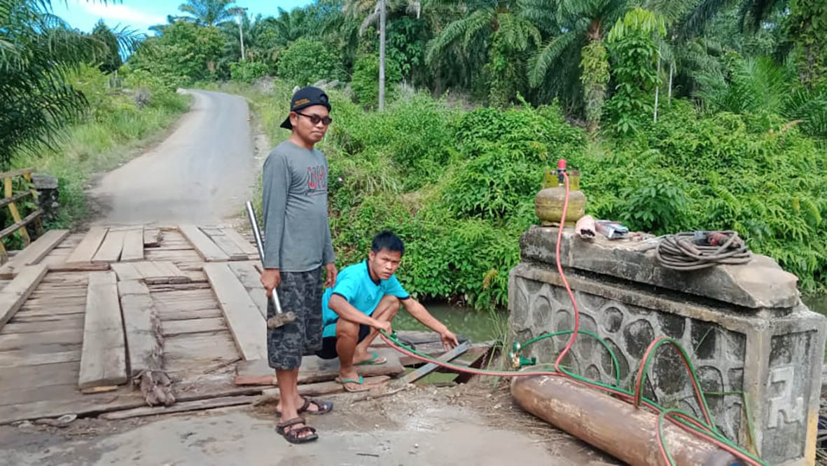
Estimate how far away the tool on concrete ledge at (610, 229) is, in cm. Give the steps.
Edge pixels: (595, 227), (629, 232)
True size ~ 19.0 cm
Size in the image = sqrt((629 - 595)**2 + (232 - 227)**2) = 34 px
Focal length ~ 660 px
Depth = focal length * true size / size in the image = 660 * 19.0 / 34 = 368.8 cm
